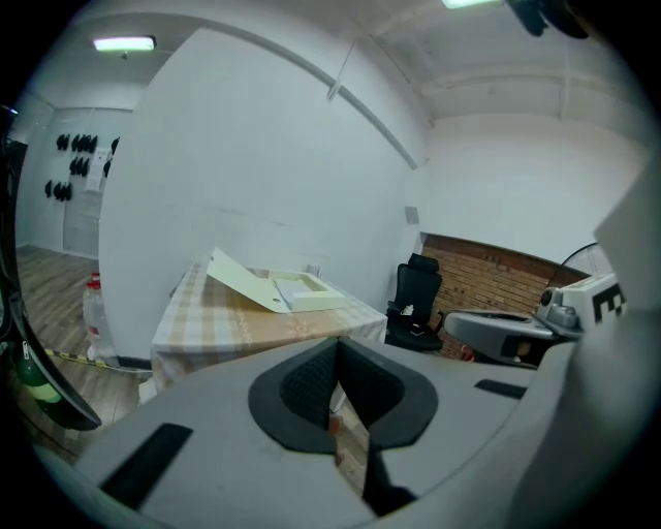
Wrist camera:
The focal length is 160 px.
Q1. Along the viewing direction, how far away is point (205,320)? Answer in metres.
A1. 0.32 m

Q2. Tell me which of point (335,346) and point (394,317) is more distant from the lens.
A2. point (394,317)

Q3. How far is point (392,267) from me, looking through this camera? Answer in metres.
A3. 1.72 m

